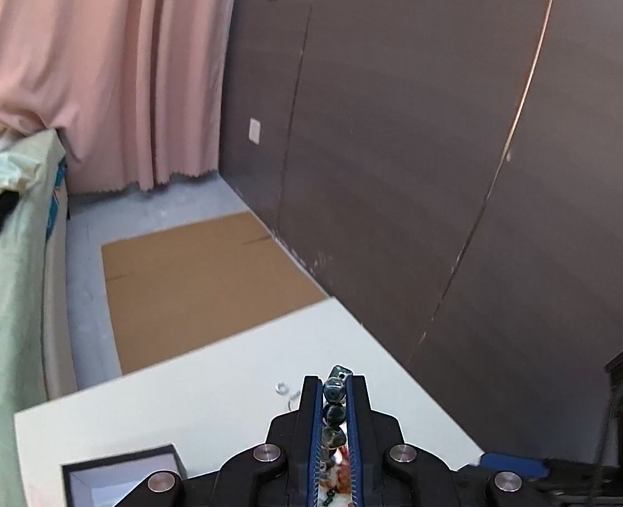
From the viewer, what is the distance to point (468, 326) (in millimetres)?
685

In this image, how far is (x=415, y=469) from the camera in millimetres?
65

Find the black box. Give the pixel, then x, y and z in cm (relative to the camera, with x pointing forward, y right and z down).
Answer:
(118,484), at (21.6, -17.7, 19.5)

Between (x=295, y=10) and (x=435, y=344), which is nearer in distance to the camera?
(x=435, y=344)

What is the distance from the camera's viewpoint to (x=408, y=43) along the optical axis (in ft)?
2.152

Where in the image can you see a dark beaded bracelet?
(333, 414)

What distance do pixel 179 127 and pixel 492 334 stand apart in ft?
5.017

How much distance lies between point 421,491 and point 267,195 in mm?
1367

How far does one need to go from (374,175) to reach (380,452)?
831 mm

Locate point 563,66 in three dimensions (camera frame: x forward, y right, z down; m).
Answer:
(0.394, 0.406, -0.334)

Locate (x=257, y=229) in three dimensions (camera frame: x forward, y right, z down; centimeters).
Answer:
(142.2, -22.4, -10.1)

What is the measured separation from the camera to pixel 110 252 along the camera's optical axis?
1.191 m

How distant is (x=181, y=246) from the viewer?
127.1 centimetres

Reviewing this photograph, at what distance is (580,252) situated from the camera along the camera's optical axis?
17.68 inches

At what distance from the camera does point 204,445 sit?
276 millimetres

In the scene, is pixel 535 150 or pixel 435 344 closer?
pixel 535 150

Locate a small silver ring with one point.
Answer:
(282, 388)

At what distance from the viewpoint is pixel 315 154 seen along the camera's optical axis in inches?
41.20

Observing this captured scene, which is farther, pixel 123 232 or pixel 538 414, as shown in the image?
pixel 123 232

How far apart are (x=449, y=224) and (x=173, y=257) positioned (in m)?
0.971
